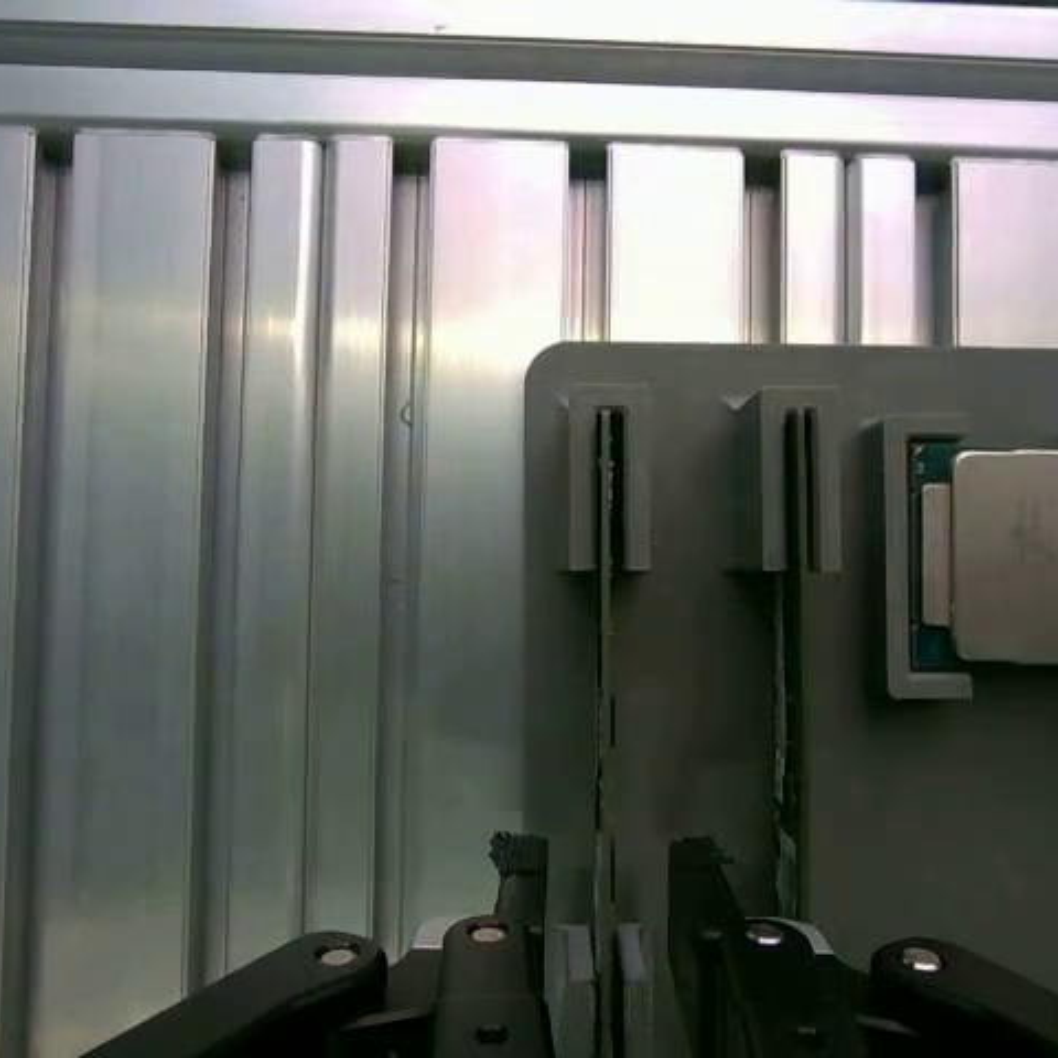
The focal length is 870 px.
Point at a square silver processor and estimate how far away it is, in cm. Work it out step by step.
Pixel: (1041, 519)
Edge pixels: (1043, 452), (1043, 664)
Size in the image = 664 - 452 = 212 px
Real size ≈ 4.3 cm
Depth = focal length * real size / size in the image = 870 * 4.3 / 212 = 17.6 cm
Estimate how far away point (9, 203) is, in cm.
19.0
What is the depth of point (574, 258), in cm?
19.7
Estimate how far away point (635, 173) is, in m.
0.196
